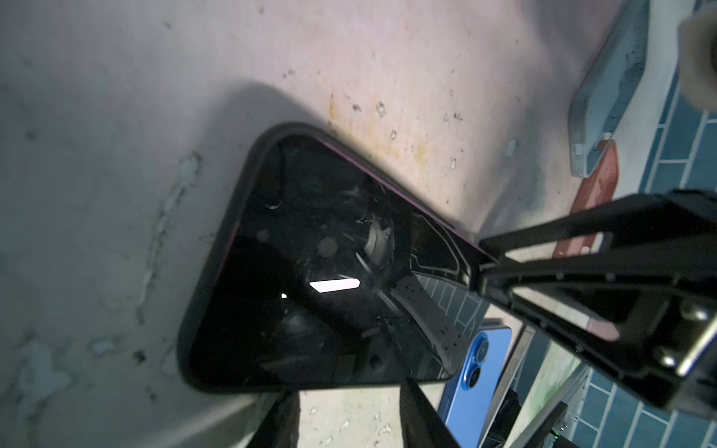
For the TCP to aim directly at the black phone case near (217, 271), the required in-plane correction is 3.6 cm to the left and 5.0 cm up.
In this image, the depth of the black phone case near (217, 271) is roughly 7.0 cm.
